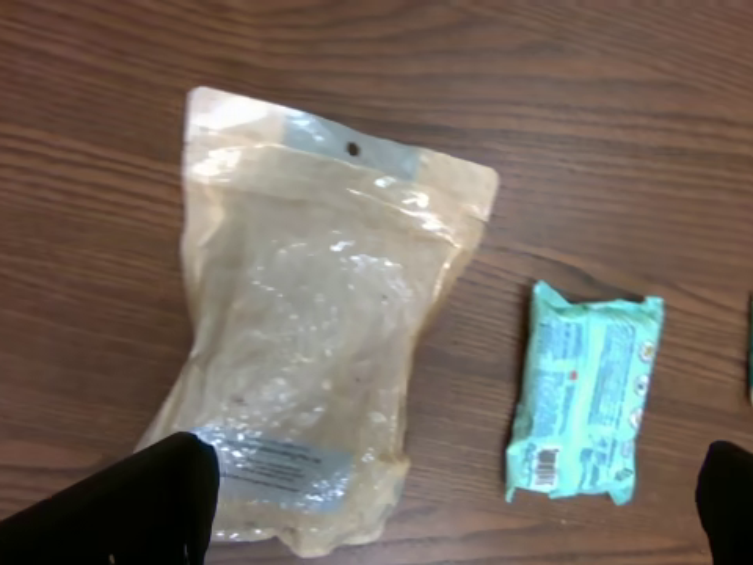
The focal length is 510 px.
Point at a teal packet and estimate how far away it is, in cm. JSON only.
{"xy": [595, 338], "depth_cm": 28.2}
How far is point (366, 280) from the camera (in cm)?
25.7
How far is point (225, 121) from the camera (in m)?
0.24
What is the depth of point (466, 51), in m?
0.29
